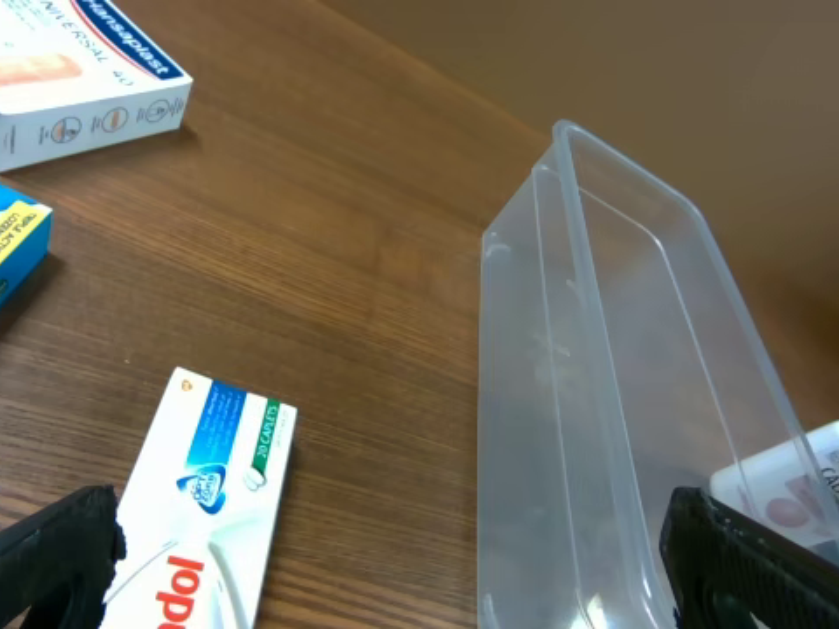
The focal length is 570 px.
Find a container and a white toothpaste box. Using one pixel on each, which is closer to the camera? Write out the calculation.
Container: pixel (593, 320), depth ≈ 23.9 cm
White toothpaste box: pixel (196, 509), depth ≈ 18.8 cm
Compare the depths: 18.8 < 23.9
Answer: white toothpaste box
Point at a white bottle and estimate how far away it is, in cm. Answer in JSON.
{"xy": [775, 498], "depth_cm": 26.7}
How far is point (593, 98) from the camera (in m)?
0.58
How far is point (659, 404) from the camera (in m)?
0.34
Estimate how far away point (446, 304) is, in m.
0.36
